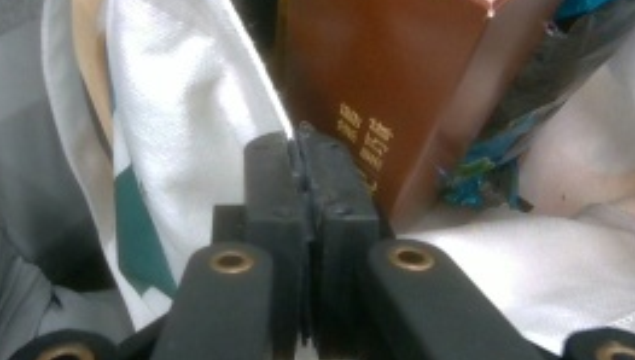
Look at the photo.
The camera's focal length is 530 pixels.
> Tell me if the spot at pixel (146, 54) is beyond 6 inches from the camera. True or false?
False
> Under 2 inches from the camera, the spot at pixel (433, 59)? True or false?
False
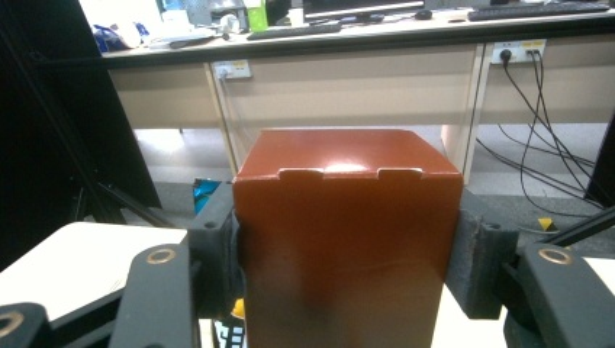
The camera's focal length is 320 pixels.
> Tell me if the spot at pixel (495, 174) is beyond 160 inches from the camera. True or false?
False
> Under 51 inches from the camera, the spot at pixel (225, 52)? True or false?
True
